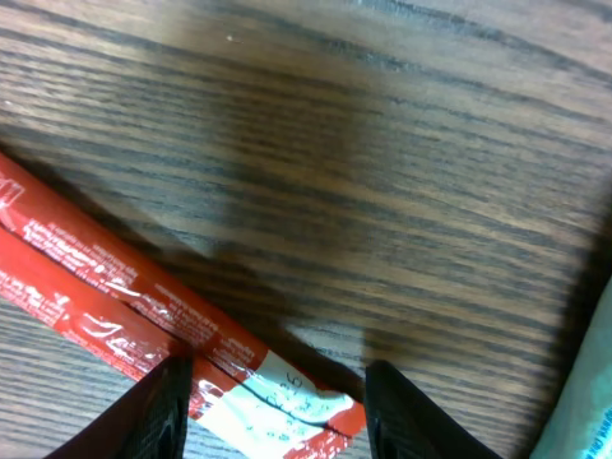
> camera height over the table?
86 mm
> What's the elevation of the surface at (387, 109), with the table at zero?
0 mm
